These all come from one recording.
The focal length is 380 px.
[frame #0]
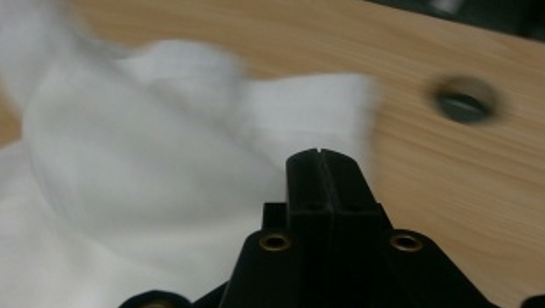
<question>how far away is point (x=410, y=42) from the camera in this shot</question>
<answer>I'd say 11.7 inches.</answer>
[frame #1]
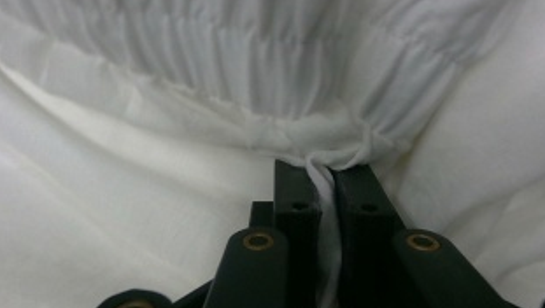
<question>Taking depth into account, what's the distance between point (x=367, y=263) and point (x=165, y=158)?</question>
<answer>Around 3.1 inches.</answer>
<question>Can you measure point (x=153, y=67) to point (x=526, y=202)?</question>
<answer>Around 5.0 inches, point to point.</answer>
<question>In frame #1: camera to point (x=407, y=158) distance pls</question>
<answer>5.0 inches, roughly.</answer>
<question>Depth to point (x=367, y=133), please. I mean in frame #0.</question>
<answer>9.5 inches.</answer>
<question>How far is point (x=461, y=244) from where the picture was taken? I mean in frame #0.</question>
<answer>7.5 inches, roughly.</answer>
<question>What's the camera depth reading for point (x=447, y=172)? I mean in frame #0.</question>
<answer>Estimated at 8.6 inches.</answer>
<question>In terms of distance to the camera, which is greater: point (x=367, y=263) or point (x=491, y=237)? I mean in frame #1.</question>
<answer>It would be point (x=491, y=237).</answer>
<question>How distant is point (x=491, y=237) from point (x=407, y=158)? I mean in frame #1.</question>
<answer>About 1.4 inches, straight-line.</answer>
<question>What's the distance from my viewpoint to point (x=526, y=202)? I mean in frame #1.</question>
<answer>Around 4.4 inches.</answer>
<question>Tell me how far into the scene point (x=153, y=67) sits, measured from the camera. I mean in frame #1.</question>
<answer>Close to 5.2 inches.</answer>
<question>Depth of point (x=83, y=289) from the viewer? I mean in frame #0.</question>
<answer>Close to 7.1 inches.</answer>
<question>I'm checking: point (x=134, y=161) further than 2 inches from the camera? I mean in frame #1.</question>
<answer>Yes.</answer>
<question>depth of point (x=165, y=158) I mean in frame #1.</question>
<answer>Point (x=165, y=158) sits about 5.1 inches away.</answer>
